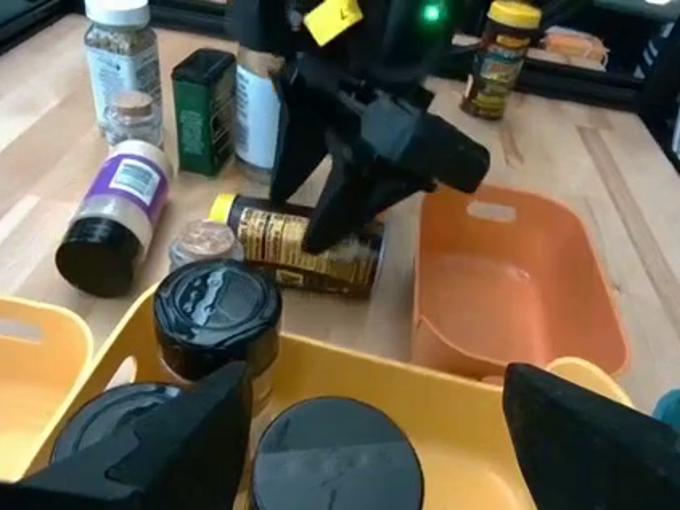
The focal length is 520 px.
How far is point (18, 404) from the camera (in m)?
0.25
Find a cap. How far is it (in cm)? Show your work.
Pixel: (336, 465)
Endpoints: (251, 487), (423, 487)
Size in pixels = 423 - 251 = 172 px
Actual size ≈ 4.2 cm
Depth = focal length · actual size / size in pixels = 520 · 4.2 / 172 = 12.7 cm
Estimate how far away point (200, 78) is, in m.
0.37
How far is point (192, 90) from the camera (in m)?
0.37
